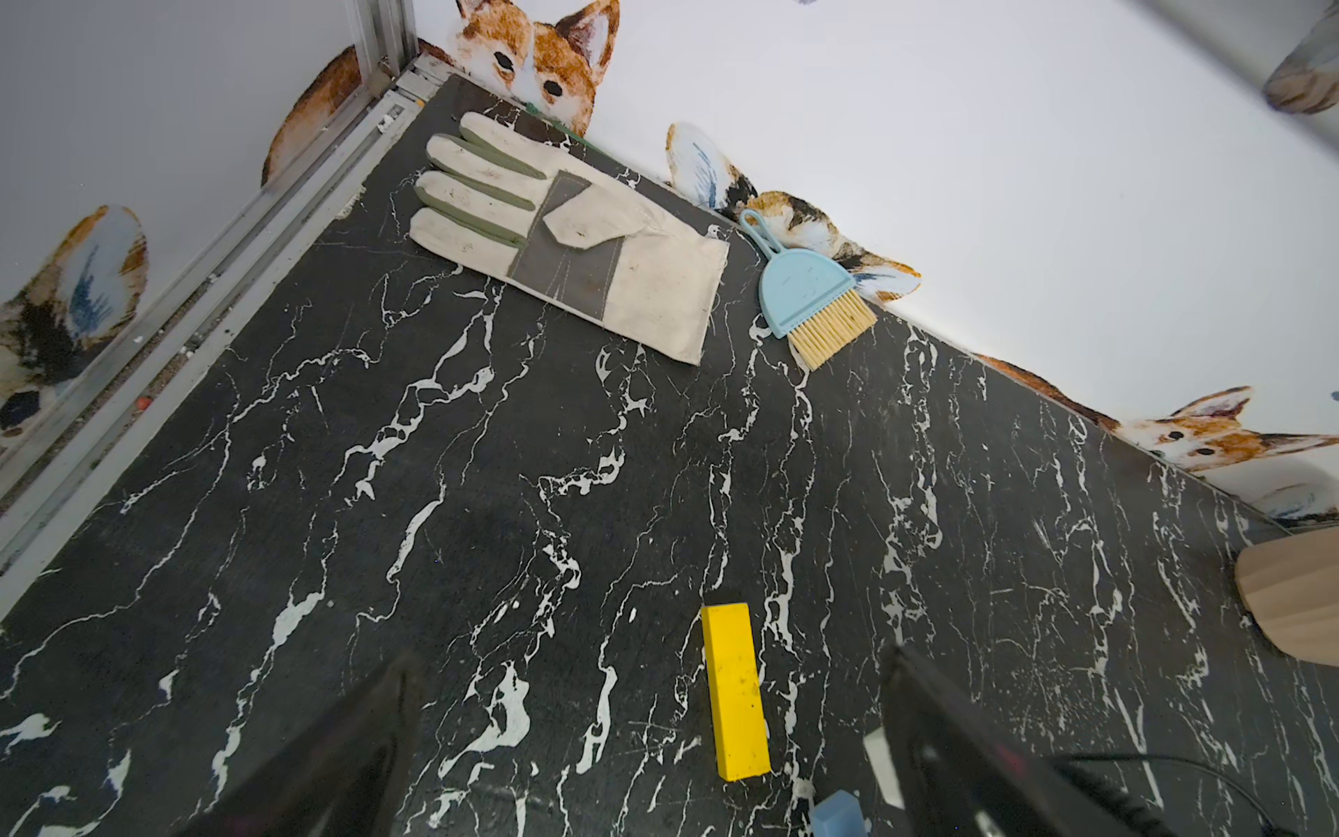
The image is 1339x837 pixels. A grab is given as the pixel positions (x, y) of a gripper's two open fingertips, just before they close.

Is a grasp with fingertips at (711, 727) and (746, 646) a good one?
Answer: No

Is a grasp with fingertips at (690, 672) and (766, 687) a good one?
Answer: Yes

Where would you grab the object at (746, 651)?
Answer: [[693, 691], [764, 679]]

